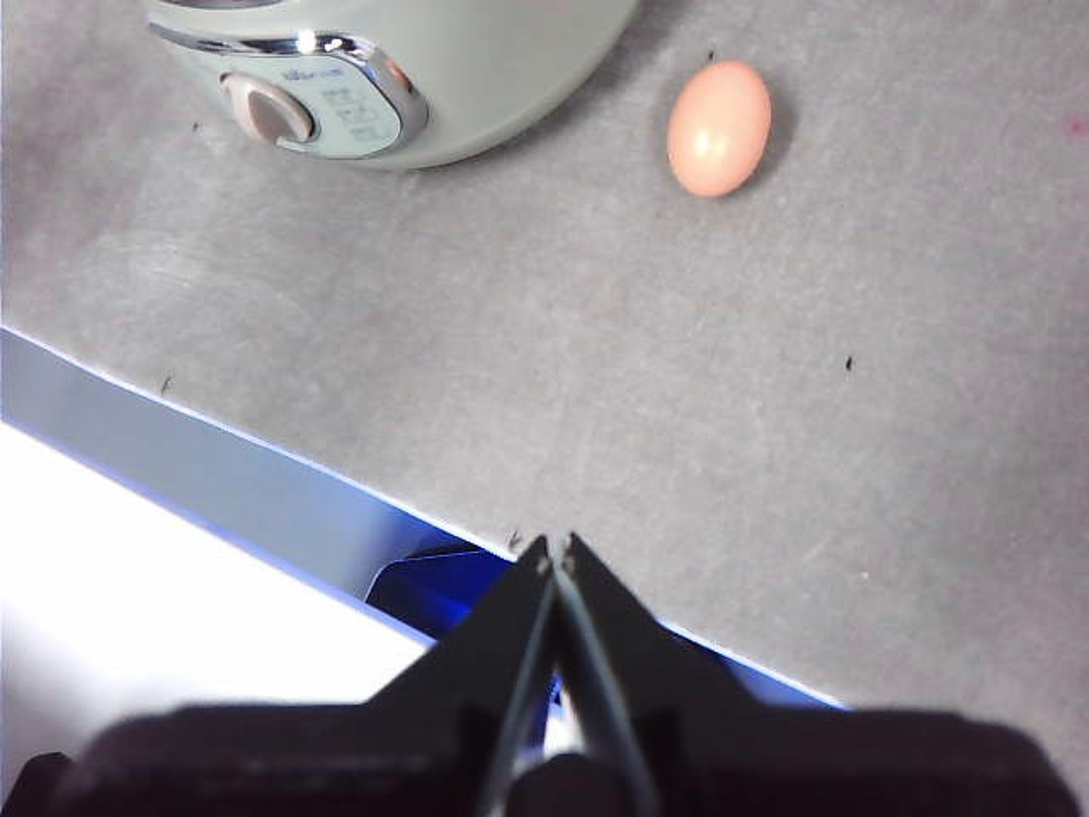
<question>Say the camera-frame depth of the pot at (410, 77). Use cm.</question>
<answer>Somewhere near 31.1 centimeters.</answer>
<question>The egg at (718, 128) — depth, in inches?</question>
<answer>12.6 inches.</answer>
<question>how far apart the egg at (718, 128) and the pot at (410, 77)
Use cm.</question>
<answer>12.8 centimeters or so.</answer>
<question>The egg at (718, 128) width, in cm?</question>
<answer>It's about 4.2 centimeters across.</answer>
